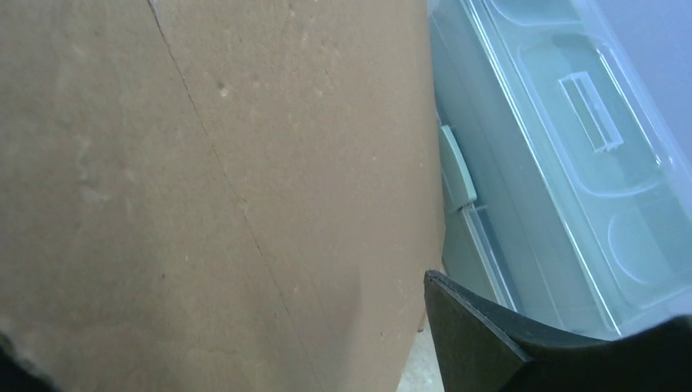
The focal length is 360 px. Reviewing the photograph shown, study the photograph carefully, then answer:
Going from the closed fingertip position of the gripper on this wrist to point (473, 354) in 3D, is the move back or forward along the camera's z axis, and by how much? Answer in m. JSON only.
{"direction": "back", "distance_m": 0.059}

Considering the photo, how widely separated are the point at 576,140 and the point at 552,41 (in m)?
0.112

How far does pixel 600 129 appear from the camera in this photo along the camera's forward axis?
1.098 feet

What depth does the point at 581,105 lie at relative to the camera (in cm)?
34.0

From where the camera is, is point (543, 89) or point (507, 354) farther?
point (543, 89)

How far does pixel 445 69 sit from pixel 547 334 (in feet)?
1.258

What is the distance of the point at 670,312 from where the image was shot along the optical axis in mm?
284

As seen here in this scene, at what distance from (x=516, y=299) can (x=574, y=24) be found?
0.981 ft

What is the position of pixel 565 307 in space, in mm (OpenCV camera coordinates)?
(196, 98, 322)

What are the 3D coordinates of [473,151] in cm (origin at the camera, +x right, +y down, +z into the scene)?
(13.1, -5.4, 38.3)

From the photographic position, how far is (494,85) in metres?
0.340

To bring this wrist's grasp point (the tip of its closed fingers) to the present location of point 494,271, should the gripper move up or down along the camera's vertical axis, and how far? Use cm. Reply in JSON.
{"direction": "down", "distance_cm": 4.8}

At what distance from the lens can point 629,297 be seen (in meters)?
0.279

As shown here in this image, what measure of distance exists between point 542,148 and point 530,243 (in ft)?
0.311

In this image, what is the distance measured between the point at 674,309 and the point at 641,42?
1.133 ft

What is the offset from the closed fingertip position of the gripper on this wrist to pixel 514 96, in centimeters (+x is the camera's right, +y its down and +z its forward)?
(15.3, -12.3, 18.1)

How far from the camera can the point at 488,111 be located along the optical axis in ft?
1.179

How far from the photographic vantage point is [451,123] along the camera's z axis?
0.404 meters

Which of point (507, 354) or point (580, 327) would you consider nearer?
point (507, 354)

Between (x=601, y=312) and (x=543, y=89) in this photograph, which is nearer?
(x=601, y=312)

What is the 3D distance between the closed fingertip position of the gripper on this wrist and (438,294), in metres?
0.041

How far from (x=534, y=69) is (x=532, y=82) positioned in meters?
0.017

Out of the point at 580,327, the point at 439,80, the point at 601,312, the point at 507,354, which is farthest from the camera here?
the point at 439,80

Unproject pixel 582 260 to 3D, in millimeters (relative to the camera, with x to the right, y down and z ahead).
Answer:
(191, 50, 292)

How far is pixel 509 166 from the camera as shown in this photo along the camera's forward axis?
0.350 meters

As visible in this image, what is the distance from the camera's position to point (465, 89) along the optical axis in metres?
0.383

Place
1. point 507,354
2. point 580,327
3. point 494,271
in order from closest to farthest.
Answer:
point 507,354
point 580,327
point 494,271
